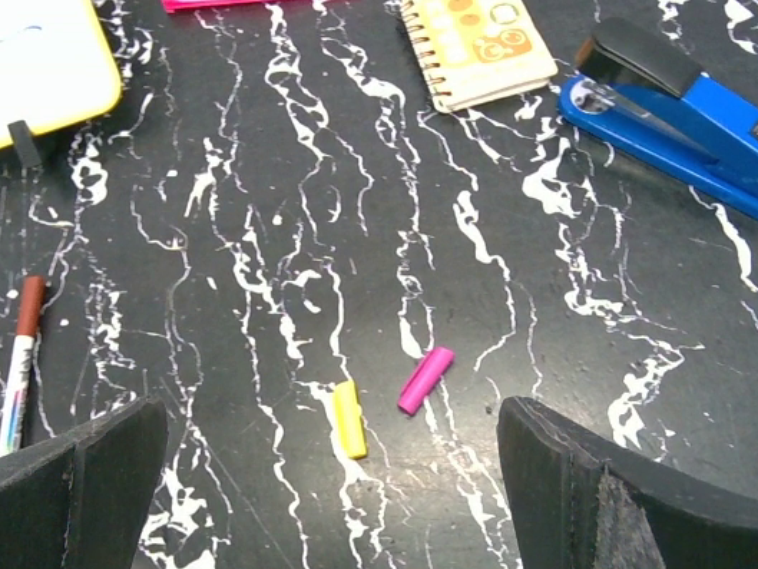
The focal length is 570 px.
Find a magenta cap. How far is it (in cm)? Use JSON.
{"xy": [424, 380], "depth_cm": 31.2}
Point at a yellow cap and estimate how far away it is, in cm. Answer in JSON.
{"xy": [351, 420], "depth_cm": 31.2}
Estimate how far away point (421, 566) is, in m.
0.29
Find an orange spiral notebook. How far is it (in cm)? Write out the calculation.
Position in the image: (476, 43)
Edges: (416, 57), (533, 23)
Size in pixels = √((533 - 416)² + (57 - 23)²) = 122 px
Real size ≈ 8.3 cm
Depth = focal length · real size / size in pixels = 570 · 8.3 / 122 = 38.8 cm
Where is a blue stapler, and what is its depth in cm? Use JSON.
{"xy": [685, 116], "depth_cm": 30.9}
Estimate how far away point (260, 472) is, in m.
0.32
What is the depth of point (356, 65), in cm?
40.5
